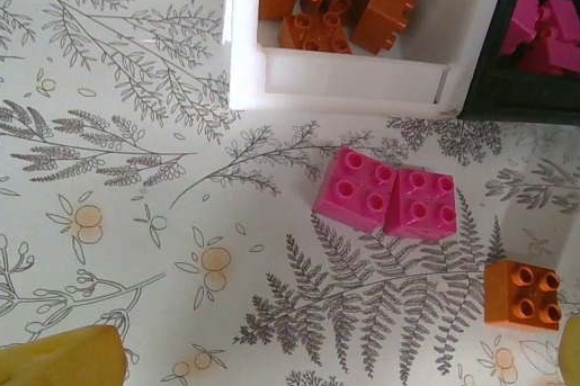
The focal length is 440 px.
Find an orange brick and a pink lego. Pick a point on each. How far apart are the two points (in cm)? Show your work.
Orange brick: at (520, 289), depth ≈ 22.1 cm
Pink lego: at (355, 193), depth ≈ 21.0 cm
Gap across the image ≈ 9.8 cm
Depth gap = 22.1 - 21.0 = 1.1 cm
Straight-line distance = √(gap across the image² + depth gap²) = √(9.8² + 1.1²) = 9.9 cm
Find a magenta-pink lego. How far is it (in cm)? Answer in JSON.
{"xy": [523, 27], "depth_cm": 26.6}
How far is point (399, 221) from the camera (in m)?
0.215
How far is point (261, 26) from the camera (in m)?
0.248
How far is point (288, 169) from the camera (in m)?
0.226
